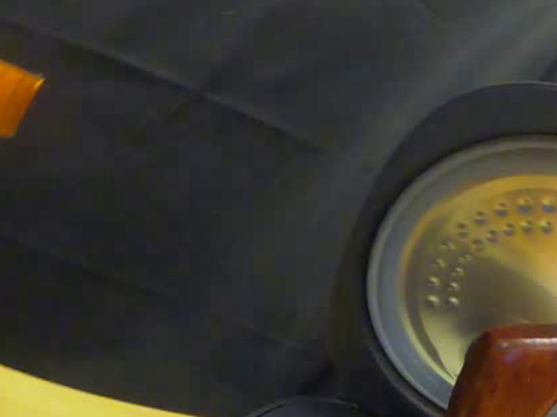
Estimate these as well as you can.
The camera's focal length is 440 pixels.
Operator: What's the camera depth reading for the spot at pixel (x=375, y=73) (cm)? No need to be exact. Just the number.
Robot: 79
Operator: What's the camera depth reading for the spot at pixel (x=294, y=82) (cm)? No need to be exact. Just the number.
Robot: 77
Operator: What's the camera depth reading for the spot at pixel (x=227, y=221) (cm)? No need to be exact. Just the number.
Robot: 78
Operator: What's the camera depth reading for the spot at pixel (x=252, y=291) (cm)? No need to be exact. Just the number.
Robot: 79
